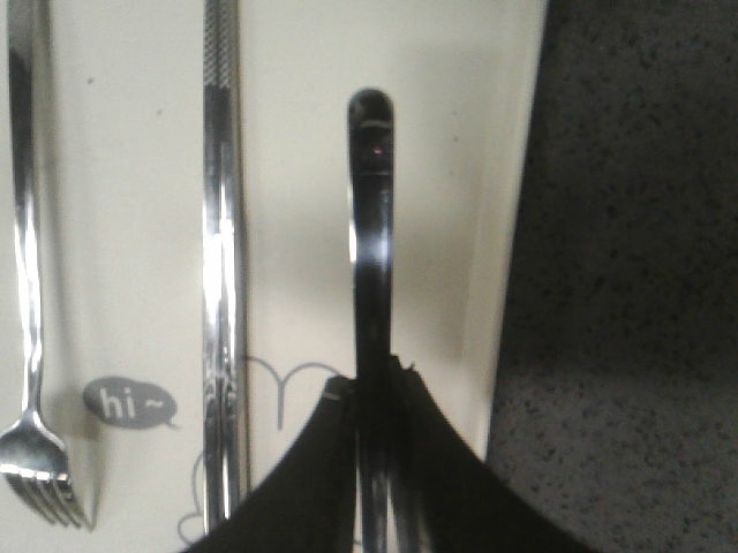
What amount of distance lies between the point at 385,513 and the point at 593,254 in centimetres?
9.3

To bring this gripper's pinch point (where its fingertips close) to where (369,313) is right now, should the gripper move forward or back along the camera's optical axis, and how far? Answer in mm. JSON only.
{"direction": "back", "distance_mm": 23}

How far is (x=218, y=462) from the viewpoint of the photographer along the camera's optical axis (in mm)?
184

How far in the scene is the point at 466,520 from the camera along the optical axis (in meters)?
0.066

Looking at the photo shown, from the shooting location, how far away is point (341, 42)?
0.497 feet

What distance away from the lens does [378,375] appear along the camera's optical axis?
0.100 meters

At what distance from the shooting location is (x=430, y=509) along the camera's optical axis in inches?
2.75

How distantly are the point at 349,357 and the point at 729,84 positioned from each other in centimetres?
12.3

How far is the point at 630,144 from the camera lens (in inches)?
5.85

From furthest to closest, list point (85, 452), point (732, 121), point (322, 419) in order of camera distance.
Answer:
point (85, 452), point (732, 121), point (322, 419)

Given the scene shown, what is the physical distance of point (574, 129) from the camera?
0.150 meters

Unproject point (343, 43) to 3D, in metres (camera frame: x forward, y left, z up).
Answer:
(0.151, 0.006, 0.058)

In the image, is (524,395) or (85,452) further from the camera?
(85,452)

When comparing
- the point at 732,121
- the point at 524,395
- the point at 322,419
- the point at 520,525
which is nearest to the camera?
the point at 520,525

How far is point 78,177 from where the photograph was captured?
0.170m

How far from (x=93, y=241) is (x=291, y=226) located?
0.203ft

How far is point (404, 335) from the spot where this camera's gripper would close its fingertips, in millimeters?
52

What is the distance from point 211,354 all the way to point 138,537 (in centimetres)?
7.5

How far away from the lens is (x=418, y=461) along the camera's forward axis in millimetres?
81

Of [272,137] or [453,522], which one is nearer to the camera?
[453,522]

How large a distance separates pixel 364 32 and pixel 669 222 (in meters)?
0.095

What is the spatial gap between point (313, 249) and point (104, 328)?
0.073m

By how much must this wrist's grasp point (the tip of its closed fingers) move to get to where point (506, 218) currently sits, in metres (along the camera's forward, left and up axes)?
(0.031, -0.034, 0.044)

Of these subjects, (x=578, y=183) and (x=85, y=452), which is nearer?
(x=578, y=183)

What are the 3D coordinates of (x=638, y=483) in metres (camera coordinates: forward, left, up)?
(0.168, -0.080, -0.065)

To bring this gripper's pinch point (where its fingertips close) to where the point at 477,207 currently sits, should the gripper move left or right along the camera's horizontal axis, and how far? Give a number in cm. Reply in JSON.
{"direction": "right", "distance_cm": 2.8}

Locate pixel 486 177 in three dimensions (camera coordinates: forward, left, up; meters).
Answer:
(0.152, -0.032, 0.023)
